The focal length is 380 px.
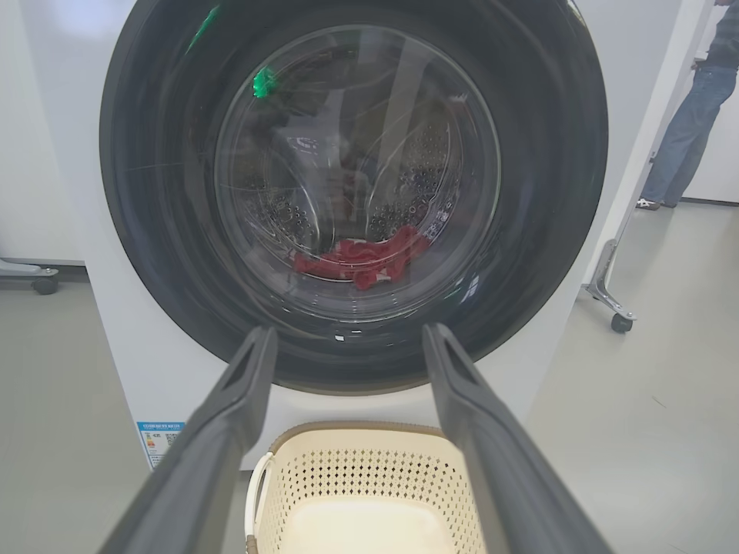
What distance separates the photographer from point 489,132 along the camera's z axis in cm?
37.1

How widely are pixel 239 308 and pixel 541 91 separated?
1.136 feet

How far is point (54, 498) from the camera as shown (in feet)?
1.61

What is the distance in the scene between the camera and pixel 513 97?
1.112 feet

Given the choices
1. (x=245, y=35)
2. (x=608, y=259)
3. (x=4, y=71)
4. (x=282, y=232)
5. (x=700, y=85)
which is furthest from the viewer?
(x=700, y=85)

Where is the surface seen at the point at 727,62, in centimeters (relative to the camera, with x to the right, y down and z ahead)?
(214.8, -128.5, 225.2)

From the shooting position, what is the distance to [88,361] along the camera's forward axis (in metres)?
0.74

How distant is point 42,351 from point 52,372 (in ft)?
0.29

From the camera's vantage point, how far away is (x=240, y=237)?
400 millimetres

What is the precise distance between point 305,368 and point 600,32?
1.416 ft

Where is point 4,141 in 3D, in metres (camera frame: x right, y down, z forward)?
(-0.803, -0.298, 0.747)

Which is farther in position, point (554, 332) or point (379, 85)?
point (554, 332)

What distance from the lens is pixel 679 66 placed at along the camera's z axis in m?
0.89

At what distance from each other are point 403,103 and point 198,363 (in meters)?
0.37

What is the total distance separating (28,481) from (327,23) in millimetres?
718

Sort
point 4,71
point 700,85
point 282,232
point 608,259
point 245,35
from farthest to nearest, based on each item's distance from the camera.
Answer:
point 700,85 > point 608,259 > point 4,71 > point 282,232 > point 245,35

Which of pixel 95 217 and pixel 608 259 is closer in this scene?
pixel 95 217

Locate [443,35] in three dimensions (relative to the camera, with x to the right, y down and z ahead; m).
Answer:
(0.064, -0.206, 0.320)

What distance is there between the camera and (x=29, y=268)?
0.90m

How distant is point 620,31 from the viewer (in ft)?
1.12

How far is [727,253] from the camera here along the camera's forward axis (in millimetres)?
1851

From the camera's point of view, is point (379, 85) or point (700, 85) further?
point (700, 85)

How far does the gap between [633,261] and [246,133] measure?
1751 mm
